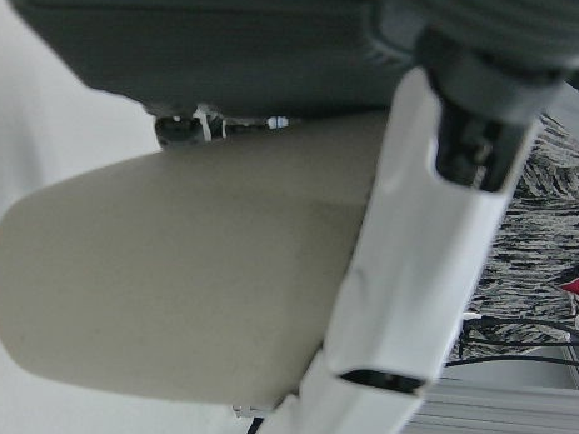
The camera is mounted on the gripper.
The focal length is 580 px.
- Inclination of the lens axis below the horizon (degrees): 11
